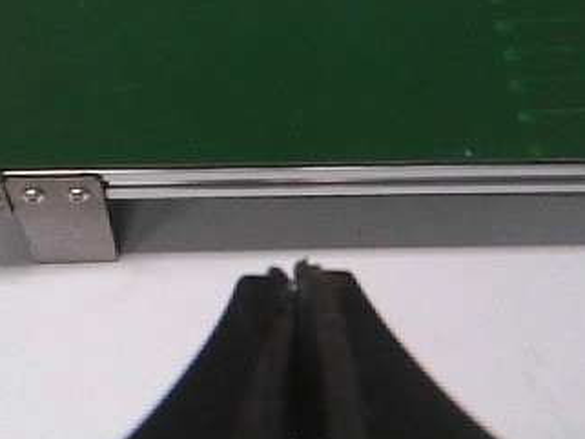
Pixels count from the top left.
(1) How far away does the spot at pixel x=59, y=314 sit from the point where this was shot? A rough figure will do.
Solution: The spot at pixel x=59, y=314 sits about 37 cm away.
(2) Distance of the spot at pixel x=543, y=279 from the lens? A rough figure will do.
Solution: I'd say 39 cm.
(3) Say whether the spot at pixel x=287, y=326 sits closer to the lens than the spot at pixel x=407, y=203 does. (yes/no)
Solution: yes
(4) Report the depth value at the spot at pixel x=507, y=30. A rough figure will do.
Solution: I'd estimate 36 cm.
